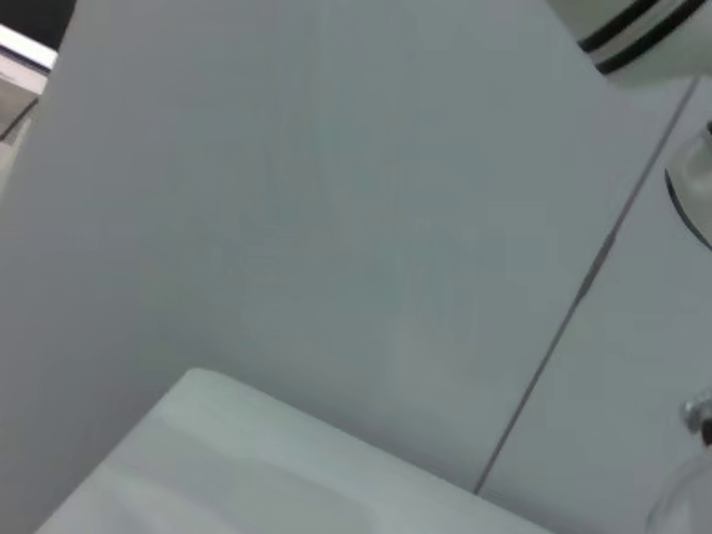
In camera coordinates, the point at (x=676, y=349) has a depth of 30 inches.
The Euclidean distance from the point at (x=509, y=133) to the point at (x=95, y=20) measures 11 inches.
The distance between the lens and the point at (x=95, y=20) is 29 inches.
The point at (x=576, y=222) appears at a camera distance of 29 inches.
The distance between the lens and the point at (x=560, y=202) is 29 inches.
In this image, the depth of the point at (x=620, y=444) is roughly 30 inches.
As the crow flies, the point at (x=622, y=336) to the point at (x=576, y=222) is 3 inches.
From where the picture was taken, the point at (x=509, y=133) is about 29 inches away.
